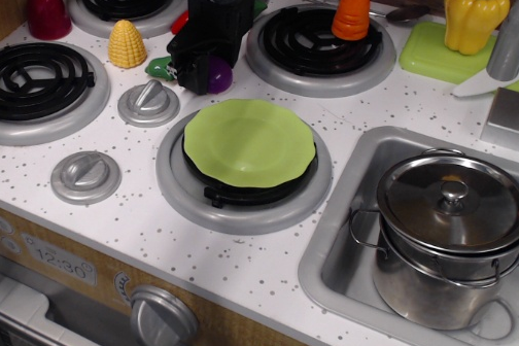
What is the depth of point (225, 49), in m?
0.557
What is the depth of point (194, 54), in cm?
50.2
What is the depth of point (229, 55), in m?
0.558
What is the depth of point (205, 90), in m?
0.536
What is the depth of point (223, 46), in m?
0.555
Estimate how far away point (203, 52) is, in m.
0.505
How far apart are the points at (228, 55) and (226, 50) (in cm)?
0.4
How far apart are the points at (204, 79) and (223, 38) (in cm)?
4.5
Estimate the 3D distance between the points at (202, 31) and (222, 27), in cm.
1.9
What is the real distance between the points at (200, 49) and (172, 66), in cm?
3.0
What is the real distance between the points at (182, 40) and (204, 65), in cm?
3.1
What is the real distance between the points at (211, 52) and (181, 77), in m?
0.049
